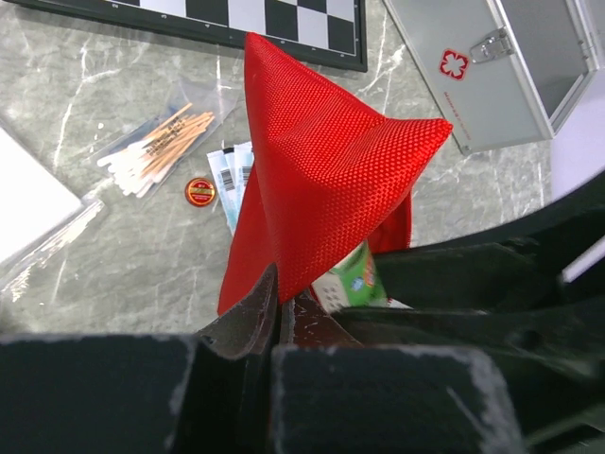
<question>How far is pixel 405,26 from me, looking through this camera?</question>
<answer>approx. 44.4 cm</answer>
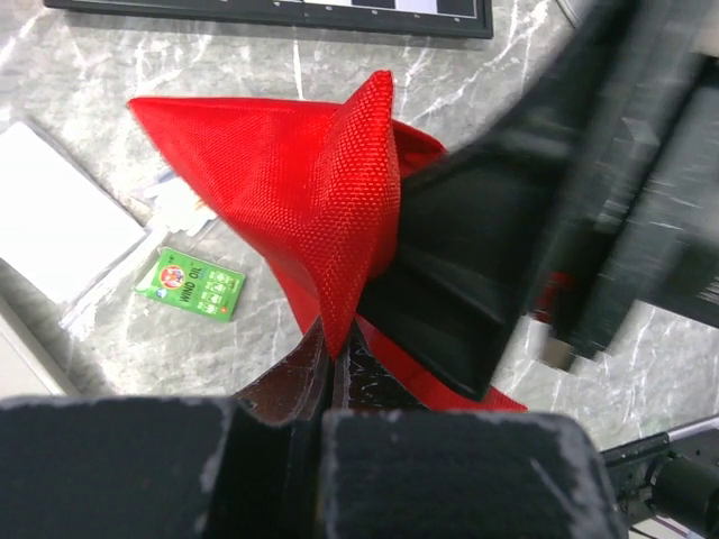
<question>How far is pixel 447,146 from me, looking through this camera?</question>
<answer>approx. 37.2 cm</answer>
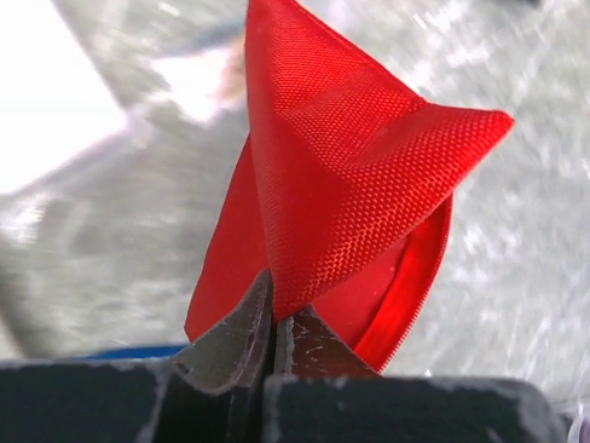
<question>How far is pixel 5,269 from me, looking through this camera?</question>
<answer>approx. 24.4 cm</answer>
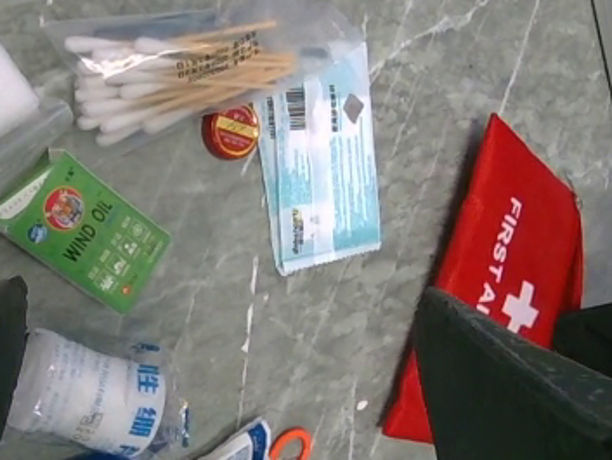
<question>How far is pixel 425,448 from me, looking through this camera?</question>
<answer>approx. 41.6 cm</answer>
